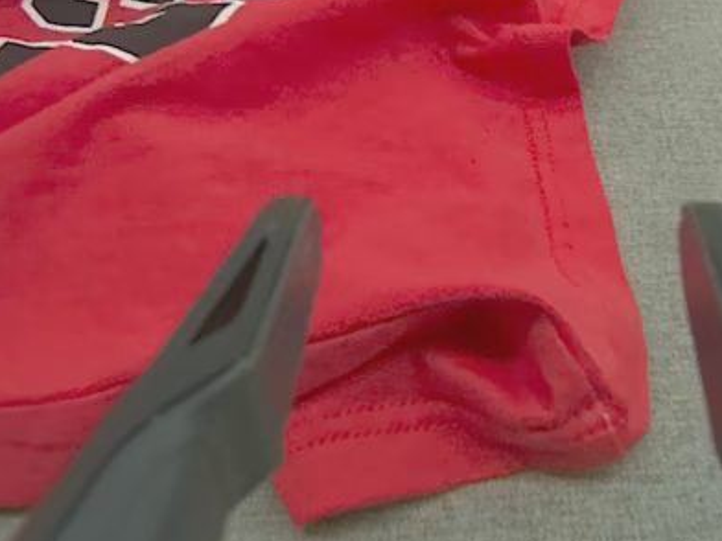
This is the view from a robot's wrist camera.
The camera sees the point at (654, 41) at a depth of two hundred eighty-six millimetres.
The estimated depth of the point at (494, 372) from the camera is one hundred seventy-two millimetres.
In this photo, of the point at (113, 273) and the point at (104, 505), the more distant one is the point at (113, 273).
